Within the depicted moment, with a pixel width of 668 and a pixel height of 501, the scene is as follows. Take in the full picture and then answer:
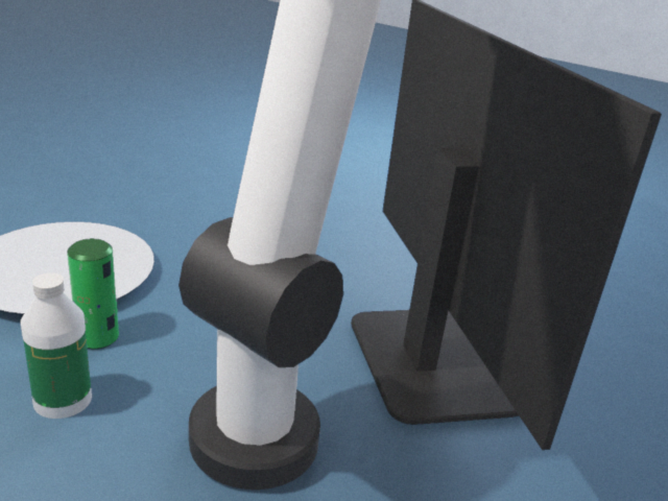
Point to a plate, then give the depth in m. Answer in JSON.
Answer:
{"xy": [45, 252], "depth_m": 1.019}

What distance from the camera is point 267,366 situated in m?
0.624

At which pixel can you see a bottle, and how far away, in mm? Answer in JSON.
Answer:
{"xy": [55, 350], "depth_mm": 676}

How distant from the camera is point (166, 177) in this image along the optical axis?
1.328 metres

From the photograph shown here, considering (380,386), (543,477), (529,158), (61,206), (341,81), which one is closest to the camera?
(341,81)

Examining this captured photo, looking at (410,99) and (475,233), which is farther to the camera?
(410,99)

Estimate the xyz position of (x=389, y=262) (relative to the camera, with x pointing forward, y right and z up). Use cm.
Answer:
(110.4, 9.0, -2.0)

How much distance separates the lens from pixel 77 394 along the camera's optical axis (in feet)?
2.352

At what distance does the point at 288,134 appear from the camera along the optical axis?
1.802 feet

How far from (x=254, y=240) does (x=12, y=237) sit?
619 mm

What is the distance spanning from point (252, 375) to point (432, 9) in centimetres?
50.0

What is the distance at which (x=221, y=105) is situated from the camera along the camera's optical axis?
179.0 centimetres

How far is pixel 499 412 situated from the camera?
0.789 m

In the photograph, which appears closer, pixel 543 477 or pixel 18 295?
pixel 543 477

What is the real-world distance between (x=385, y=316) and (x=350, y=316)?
0.163ft

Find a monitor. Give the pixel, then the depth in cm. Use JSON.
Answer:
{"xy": [498, 225], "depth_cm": 68.5}

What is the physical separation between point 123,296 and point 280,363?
1.402 feet

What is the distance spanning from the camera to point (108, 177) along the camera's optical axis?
130.2 centimetres

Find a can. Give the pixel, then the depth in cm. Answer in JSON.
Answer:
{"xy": [94, 289], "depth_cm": 78.5}

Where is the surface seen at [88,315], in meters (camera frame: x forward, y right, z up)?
(0.800, -0.298, -0.079)

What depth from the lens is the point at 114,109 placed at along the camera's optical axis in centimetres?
168.9
